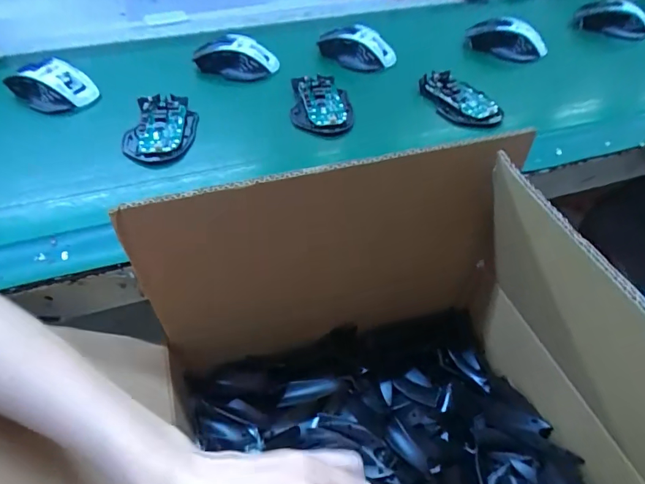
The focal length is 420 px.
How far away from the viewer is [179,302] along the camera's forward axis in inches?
24.44

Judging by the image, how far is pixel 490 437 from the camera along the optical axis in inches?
16.91

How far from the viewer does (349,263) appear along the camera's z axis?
59.3 centimetres

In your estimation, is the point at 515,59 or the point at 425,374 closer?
the point at 425,374

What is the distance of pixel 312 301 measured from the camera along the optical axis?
62.9 cm

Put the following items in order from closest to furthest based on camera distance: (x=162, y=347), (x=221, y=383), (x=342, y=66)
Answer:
1. (x=162, y=347)
2. (x=221, y=383)
3. (x=342, y=66)

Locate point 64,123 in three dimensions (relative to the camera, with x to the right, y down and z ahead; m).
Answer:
(-0.315, -0.144, 0.503)

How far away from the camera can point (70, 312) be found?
361 millimetres

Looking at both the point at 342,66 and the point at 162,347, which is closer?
the point at 162,347

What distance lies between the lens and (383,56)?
570 millimetres

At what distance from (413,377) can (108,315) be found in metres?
0.338

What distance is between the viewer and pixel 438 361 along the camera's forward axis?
491 millimetres

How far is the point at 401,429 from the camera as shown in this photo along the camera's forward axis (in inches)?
17.47

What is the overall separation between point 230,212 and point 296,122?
138 mm

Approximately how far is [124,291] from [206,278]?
9.56 inches

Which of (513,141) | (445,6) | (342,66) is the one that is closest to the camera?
(513,141)

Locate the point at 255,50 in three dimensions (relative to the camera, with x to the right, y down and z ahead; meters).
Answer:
(-0.093, -0.264, 0.574)

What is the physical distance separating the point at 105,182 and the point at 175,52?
0.239 meters

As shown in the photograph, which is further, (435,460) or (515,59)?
(515,59)

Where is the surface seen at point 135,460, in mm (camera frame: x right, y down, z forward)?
(-103, 120, 227)

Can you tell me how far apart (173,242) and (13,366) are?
33.8cm

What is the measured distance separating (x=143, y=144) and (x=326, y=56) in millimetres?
289

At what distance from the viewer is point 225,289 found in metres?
0.617
